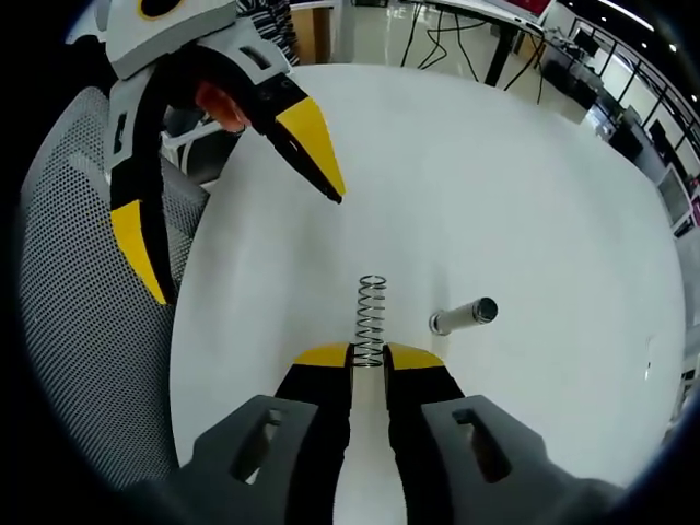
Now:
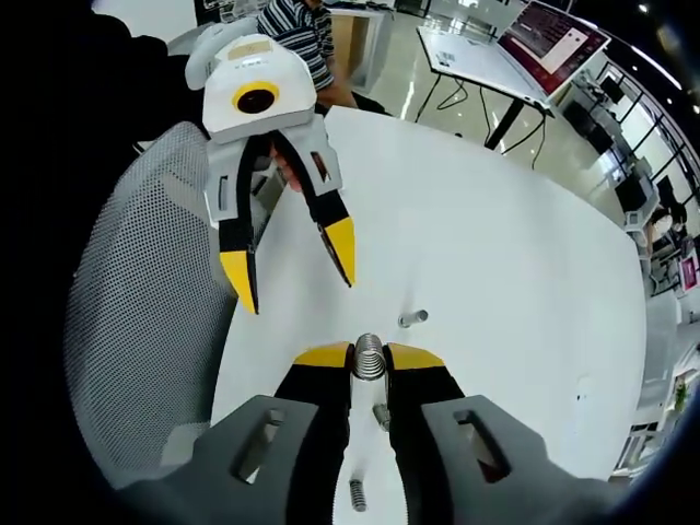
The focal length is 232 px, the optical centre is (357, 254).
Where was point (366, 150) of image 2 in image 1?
[340, 96]
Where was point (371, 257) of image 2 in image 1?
[367, 212]
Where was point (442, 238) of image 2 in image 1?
[466, 177]
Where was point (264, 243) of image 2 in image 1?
[206, 223]
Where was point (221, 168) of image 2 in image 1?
moved
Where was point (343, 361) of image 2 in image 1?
on the gripper
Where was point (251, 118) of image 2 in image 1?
moved
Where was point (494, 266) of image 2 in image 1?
[539, 208]
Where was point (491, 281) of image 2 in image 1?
[542, 228]
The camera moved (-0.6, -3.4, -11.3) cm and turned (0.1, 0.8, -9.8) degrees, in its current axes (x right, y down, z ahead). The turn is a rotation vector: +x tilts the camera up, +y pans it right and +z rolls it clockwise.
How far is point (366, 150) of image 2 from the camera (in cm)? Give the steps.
In image 1: (340, 96)
Lens distortion: too large to triangulate
Depth ~ 37.3 cm
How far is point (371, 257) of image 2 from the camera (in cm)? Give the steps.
In image 1: (367, 212)
Lens distortion: small
Without the rotation = (367, 212) rotated by (-0.1, -0.8, 9.8) degrees = (371, 214)
Disparity in y = 214 - 257 = -43 px
Pixels from centre = 214 - 254 = -40 px
Depth = (focal length * move down - pixels from centre * move ahead) / disparity = (232 * (-3.4) - (-40) * (-11.3)) / (-43) = (-788.8 - 452) / (-43) = -1240.8 / (-43) = 28.9 cm
